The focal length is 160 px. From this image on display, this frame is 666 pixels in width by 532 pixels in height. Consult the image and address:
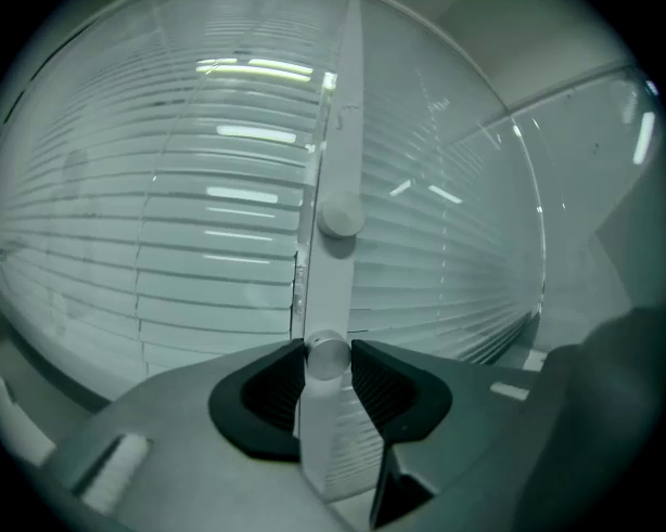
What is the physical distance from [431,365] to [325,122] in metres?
0.190

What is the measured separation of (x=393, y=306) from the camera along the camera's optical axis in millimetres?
166

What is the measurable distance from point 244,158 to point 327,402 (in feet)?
0.677

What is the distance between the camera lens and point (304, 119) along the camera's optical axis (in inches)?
4.92

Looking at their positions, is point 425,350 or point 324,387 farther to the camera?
point 425,350

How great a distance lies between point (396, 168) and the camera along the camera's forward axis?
0.162 meters

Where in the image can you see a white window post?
(338, 128)

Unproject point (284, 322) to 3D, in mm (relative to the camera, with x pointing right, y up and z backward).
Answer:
(-40, -48, -130)

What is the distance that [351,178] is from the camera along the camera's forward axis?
11.5cm

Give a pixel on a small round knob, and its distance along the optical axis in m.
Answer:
[328,355], 0.099 m

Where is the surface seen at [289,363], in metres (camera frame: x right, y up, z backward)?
(-0.024, -0.054, -0.082)

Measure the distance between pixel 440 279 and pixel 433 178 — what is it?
136 millimetres

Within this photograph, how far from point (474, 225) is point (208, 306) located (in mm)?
372

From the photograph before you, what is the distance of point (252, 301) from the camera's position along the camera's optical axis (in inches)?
4.77

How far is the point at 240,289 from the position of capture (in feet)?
0.387

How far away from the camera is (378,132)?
15.4 centimetres

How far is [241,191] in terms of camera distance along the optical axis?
0.374ft

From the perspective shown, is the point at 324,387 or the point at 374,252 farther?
the point at 374,252

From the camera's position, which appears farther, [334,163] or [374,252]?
[374,252]
